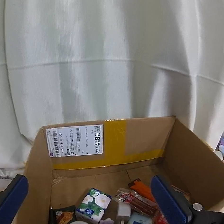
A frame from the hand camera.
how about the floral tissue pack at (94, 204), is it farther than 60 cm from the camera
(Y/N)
N.
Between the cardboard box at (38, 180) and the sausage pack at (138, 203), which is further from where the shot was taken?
The sausage pack.
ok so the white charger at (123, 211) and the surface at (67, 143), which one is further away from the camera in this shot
The surface at (67, 143).
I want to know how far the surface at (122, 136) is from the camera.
34.1 cm.
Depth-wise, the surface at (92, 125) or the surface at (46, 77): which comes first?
The surface at (46, 77).
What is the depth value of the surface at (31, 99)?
23.9 cm.
